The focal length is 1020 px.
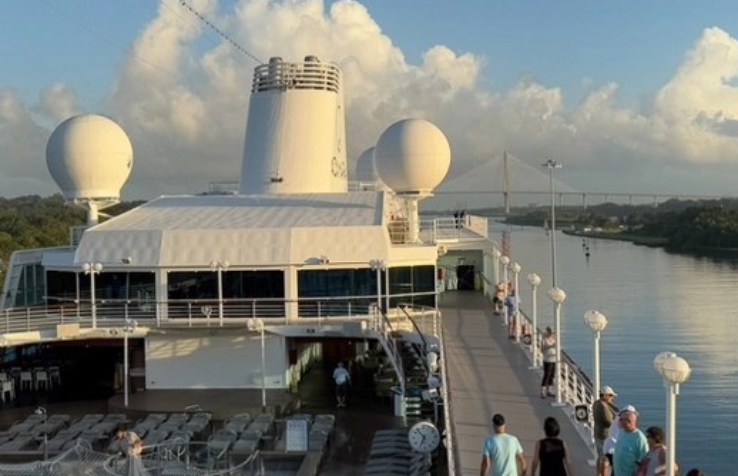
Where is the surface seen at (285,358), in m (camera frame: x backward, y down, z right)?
(-23.65, 2.79, -1.94)

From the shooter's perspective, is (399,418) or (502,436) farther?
(399,418)

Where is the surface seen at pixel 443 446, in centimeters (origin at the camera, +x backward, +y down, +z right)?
(-1487, 301, 107)

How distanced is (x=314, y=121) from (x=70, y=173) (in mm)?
7875

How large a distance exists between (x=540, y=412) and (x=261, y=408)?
32.4ft

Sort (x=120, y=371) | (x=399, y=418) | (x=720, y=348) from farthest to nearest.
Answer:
1. (x=720, y=348)
2. (x=120, y=371)
3. (x=399, y=418)

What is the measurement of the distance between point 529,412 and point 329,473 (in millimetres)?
4461

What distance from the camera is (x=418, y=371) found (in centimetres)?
2290

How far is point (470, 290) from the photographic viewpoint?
32.4 metres

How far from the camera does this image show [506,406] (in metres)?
13.7

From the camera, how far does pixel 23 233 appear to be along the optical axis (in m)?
75.9

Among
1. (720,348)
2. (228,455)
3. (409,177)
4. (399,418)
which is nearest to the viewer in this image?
(228,455)

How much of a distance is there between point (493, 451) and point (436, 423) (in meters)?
7.44

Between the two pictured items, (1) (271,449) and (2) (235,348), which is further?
(2) (235,348)

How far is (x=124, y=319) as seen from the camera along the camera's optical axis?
75.9 feet

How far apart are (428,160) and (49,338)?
11500 mm

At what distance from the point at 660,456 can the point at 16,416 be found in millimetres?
16979

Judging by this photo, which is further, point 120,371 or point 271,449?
point 120,371

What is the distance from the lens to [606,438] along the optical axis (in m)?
10.3

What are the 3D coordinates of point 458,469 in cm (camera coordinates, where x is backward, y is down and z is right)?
(-947, 212, 81)

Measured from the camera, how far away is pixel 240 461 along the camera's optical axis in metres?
16.5

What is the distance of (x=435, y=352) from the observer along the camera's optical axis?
17.7m

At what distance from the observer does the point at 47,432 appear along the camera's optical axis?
18.6 metres
